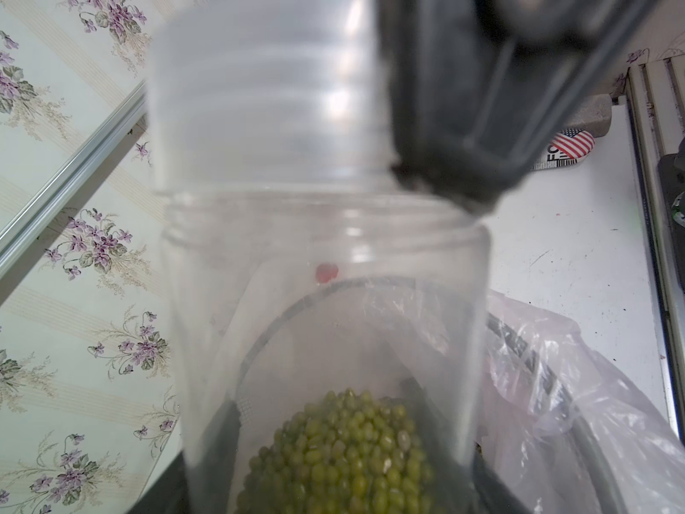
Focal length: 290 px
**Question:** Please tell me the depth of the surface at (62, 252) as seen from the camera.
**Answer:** 17.8 in from the camera.

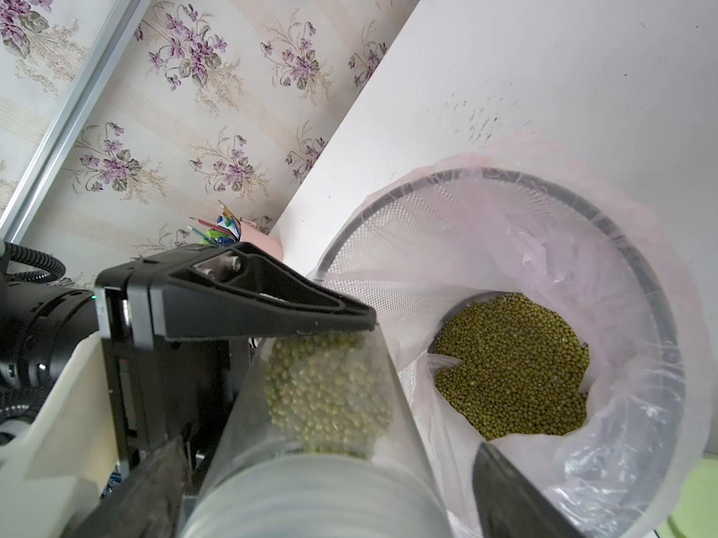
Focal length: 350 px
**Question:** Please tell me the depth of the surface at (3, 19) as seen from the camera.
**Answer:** 14.5 in from the camera.

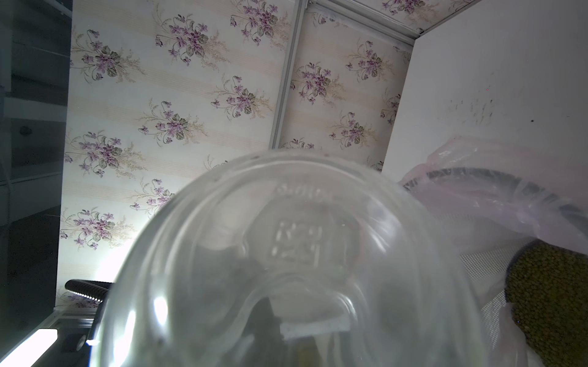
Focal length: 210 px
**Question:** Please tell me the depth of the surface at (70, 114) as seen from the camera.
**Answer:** 21.6 in from the camera.

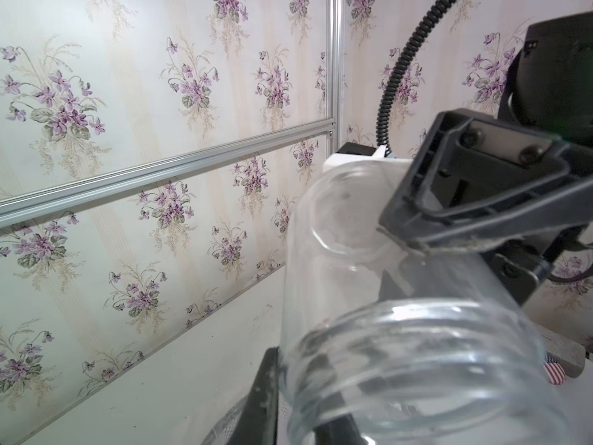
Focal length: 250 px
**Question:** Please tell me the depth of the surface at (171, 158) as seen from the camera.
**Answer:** 20.1 in from the camera.

